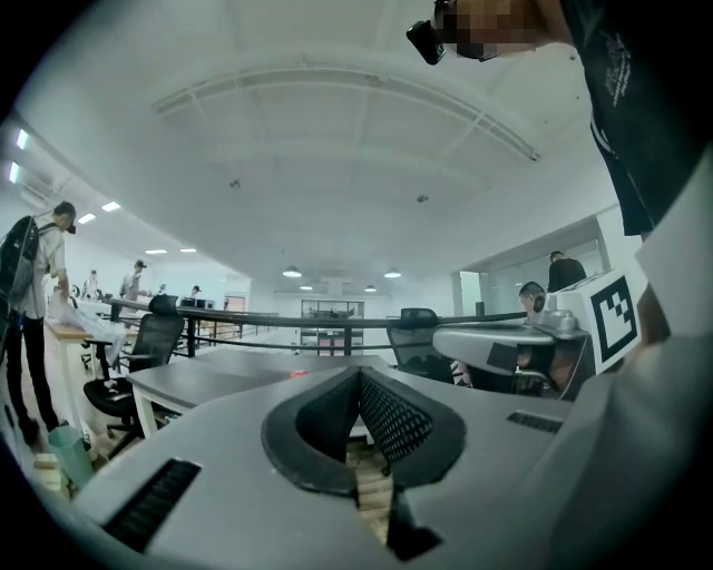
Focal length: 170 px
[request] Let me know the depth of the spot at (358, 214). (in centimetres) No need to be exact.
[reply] Roughly 411 cm from the viewpoint.
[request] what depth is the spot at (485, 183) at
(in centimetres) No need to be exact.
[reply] It's 272 cm away.
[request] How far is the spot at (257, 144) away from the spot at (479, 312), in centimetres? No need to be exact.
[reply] The distance is about 539 cm.
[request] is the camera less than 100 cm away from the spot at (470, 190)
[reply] No
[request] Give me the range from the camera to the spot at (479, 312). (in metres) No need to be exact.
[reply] About 3.28 m.
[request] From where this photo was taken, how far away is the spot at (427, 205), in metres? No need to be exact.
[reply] The camera is 3.68 m from the spot at (427, 205).
